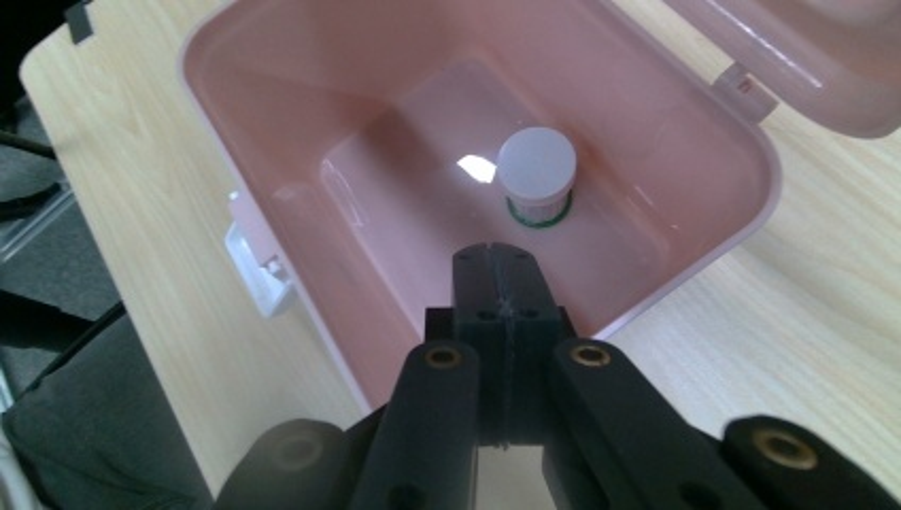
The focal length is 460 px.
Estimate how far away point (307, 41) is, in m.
0.247
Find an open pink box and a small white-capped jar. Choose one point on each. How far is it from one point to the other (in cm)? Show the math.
Open pink box: at (319, 117), depth ~ 29.2 cm
Small white-capped jar: at (538, 168), depth ~ 23.5 cm
Difference across the image ~ 13.4 cm
Depth difference = 29.2 - 23.5 = 5.7 cm
Total distance = sqrt(difference across the image**2 + depth difference**2) = sqrt(13.4**2 + 5.7**2) = 14.6 cm
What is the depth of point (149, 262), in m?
0.342
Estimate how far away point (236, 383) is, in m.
0.302
